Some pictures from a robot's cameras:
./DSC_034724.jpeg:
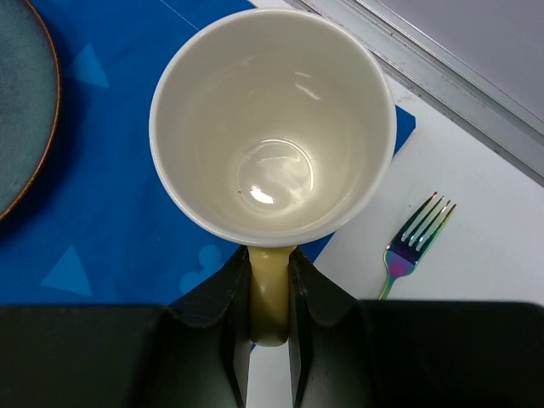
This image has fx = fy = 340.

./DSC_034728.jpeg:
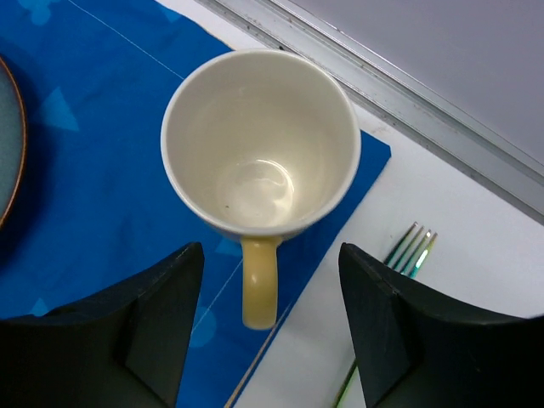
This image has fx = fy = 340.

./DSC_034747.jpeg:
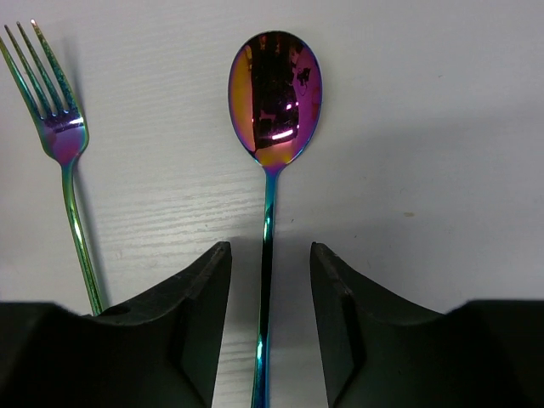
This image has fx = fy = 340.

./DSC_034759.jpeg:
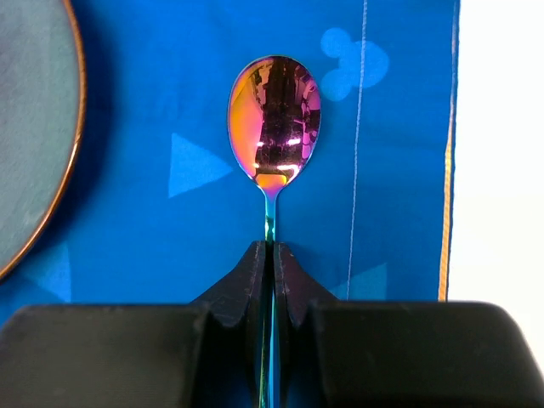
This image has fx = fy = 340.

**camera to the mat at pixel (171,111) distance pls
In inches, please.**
~6.5 in

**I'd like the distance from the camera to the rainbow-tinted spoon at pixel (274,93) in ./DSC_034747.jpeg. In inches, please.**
~5.3 in

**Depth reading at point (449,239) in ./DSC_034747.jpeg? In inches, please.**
~5.8 in

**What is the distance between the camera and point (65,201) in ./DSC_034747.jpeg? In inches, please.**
~6.2 in

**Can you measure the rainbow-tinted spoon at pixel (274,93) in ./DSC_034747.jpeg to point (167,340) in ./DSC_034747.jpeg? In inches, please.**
~4.0 in

